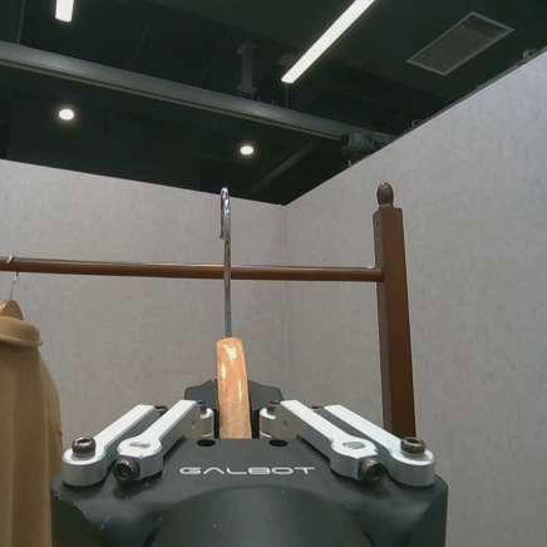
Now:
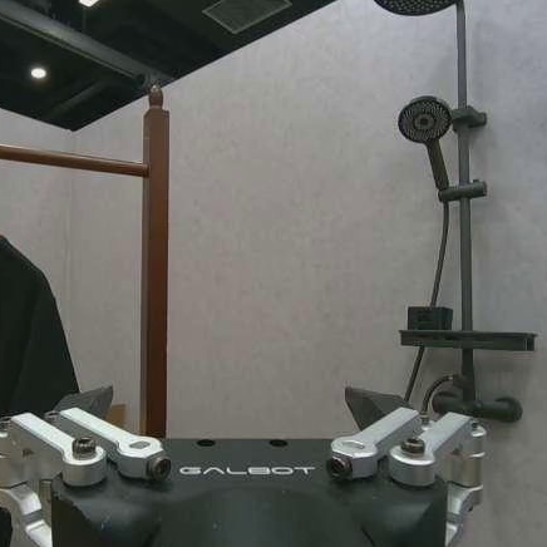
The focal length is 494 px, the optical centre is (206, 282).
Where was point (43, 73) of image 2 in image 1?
[251, 149]
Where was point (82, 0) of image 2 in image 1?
[284, 79]
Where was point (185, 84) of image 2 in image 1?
[398, 147]
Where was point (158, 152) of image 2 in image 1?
[392, 253]
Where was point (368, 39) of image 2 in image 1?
out of view
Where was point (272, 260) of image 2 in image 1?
[527, 337]
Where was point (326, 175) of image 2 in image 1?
out of view
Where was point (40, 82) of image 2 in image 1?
[249, 158]
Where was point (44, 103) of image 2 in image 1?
[253, 177]
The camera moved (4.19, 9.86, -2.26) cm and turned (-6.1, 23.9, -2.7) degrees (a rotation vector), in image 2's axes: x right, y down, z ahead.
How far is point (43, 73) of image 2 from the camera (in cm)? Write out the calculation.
Match in image 1: (251, 149)
Lens distortion: small
With the camera's turn undone = (251, 149) rotated by (6.1, -23.9, 2.7) degrees = (45, 79)
Parallax in y = 79 - 73 = 6 px, too small to triangulate
Estimated depth ≈ 553.7 cm
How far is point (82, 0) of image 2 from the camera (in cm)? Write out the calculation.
Match in image 1: (284, 79)
Lens distortion: small
With the camera's turn undone = (284, 79) rotated by (6.1, -23.9, 2.7) degrees = (85, 9)
Parallax in y = 9 - 0 = 9 px, too small to triangulate
Estimated depth ≈ 390.6 cm
